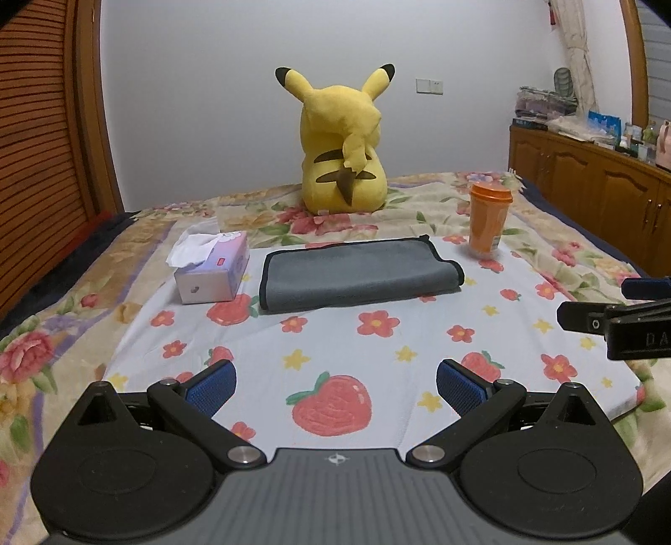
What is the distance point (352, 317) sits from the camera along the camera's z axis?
40.1 cm

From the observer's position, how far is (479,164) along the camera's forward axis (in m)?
1.738

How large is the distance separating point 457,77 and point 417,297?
1711 millimetres

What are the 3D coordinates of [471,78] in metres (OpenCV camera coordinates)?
(0.786, -1.274, 1.426)

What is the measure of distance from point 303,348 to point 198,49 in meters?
1.771

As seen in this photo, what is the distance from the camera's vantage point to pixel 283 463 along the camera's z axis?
5.7 cm

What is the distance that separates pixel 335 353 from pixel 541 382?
23.8cm

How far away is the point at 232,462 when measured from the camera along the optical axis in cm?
5.6

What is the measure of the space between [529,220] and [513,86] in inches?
55.75

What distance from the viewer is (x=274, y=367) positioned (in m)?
0.330

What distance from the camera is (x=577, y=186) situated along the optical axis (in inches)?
45.66

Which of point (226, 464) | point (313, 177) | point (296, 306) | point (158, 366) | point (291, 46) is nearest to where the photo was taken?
point (226, 464)

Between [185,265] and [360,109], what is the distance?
54.1 centimetres

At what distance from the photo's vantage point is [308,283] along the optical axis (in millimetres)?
440

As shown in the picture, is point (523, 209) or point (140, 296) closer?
point (140, 296)

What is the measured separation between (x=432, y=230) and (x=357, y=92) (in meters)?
0.420

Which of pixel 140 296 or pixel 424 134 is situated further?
pixel 424 134

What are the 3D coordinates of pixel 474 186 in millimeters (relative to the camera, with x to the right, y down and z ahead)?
(233, -180, 482)

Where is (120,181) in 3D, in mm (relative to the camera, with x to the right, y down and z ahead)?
(-1375, -683, 1510)

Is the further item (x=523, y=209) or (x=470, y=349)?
(x=523, y=209)

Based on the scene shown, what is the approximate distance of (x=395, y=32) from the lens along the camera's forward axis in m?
1.268

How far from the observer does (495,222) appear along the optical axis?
484mm

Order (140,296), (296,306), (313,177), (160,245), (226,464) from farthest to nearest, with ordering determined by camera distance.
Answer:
(313,177), (160,245), (140,296), (296,306), (226,464)
